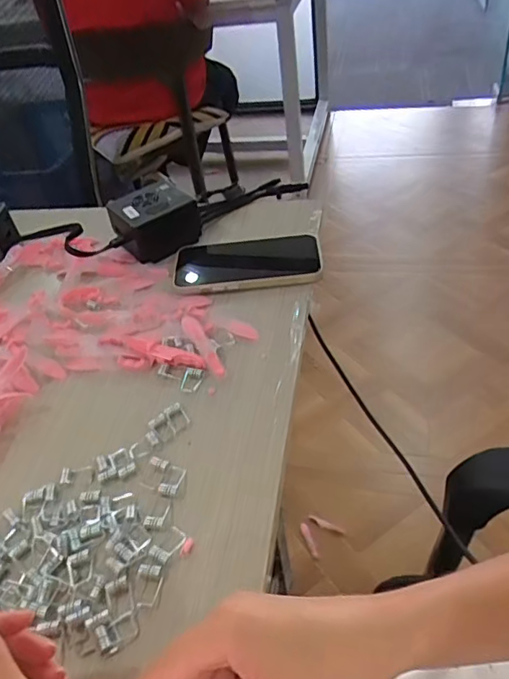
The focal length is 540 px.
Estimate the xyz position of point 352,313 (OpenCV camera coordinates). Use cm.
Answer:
(27.9, -7.3, 155.2)

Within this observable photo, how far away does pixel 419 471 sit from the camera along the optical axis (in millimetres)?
1201

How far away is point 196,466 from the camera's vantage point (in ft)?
1.255

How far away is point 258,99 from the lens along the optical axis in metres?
2.095

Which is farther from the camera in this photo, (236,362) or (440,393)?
(440,393)

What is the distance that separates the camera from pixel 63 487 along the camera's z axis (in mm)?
380

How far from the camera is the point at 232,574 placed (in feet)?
1.067

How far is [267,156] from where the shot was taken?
2.074 meters

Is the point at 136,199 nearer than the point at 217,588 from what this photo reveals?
No

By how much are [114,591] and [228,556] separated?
0.230 ft

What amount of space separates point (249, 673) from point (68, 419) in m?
0.246

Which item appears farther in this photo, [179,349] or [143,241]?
[143,241]

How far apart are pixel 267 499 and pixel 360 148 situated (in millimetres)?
2113

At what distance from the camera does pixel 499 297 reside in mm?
1498

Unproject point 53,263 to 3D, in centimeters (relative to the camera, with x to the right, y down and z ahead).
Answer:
(-21.3, -8.1, 57.7)

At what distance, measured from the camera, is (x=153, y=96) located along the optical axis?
1.401 m

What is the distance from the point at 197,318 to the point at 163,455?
0.444 ft

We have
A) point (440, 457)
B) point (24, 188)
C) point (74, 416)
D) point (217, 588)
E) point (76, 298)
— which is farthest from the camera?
point (24, 188)

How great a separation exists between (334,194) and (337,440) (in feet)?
3.524

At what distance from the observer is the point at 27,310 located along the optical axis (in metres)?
0.521

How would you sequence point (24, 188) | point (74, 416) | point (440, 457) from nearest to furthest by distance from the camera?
point (74, 416)
point (440, 457)
point (24, 188)

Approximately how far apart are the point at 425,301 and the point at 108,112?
105.1cm

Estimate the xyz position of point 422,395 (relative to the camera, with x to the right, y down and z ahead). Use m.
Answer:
(0.405, 0.134, 1.308)
